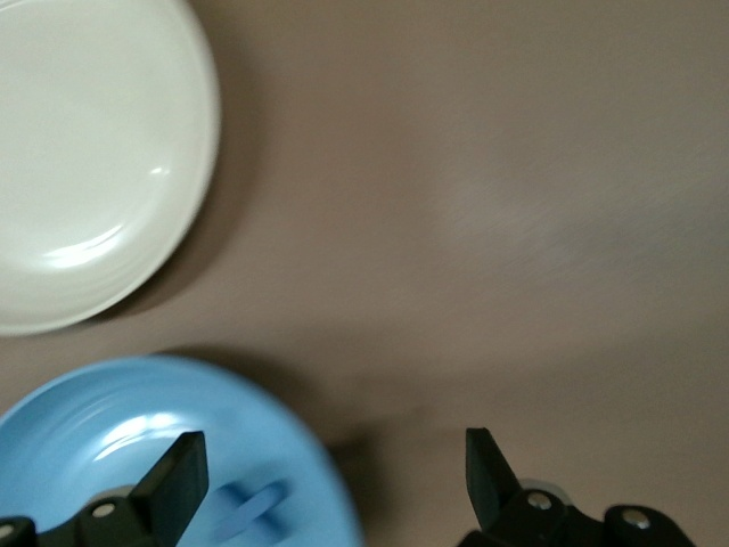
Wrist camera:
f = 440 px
State the distance between the gripper fingertips and the blue plate at column 87, row 433. Answer in centimetres. Roughly is fine. Reply in plain English.
Answer: It measures 14 centimetres.
